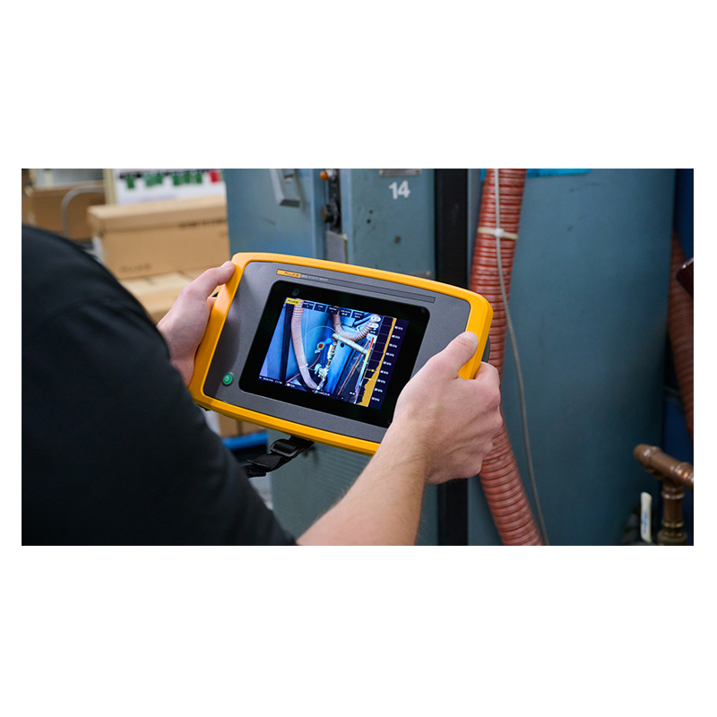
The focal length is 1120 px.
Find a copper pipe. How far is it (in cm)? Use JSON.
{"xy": [669, 491], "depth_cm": 153.3}
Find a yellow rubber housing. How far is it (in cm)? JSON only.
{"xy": [302, 430], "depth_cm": 111.4}
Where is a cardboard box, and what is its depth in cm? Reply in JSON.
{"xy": [161, 236], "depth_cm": 229.0}
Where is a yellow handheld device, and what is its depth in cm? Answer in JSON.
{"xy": [326, 345], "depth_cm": 112.0}
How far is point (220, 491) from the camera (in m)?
0.891
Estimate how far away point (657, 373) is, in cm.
164.0
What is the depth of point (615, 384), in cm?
161.0
